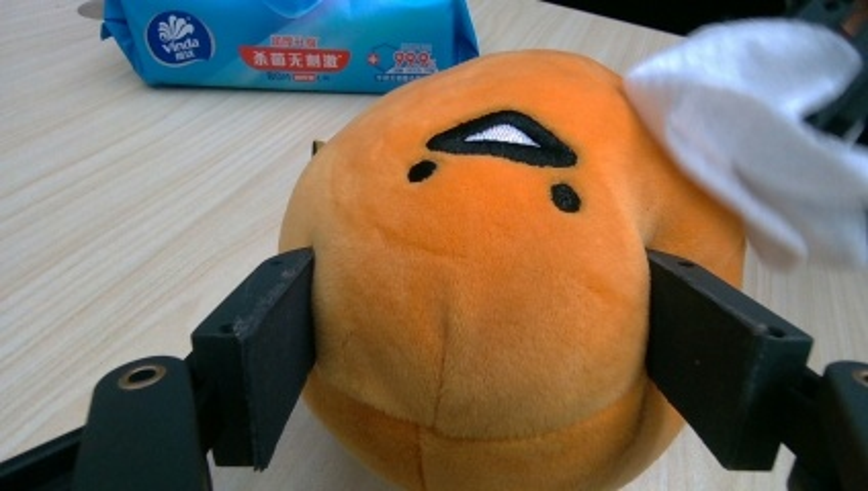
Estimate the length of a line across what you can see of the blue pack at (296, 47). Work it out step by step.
True span ≈ 20.3 cm
Edge pixels: (119, 47), (475, 47)
Apparent span = 475 − 119 = 356 px
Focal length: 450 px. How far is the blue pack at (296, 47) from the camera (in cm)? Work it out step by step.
Depth = focal length × true span ÷ apparent span = 450 × 20.3 ÷ 356 = 25.7 cm
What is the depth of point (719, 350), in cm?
6.8
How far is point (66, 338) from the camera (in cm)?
15.3
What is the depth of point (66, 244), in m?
0.180
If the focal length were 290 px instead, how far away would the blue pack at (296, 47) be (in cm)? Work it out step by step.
Depth = focal length × true span ÷ apparent span = 290 × 20.3 ÷ 356 = 16.5 cm
